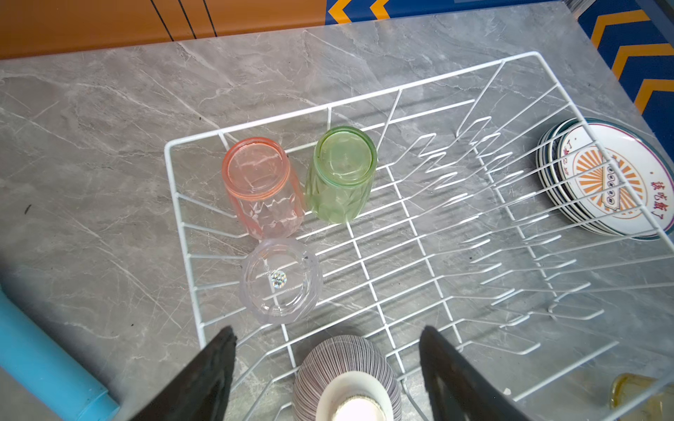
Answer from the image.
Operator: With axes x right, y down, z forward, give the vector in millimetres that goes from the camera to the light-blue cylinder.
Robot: -265, 159, 227
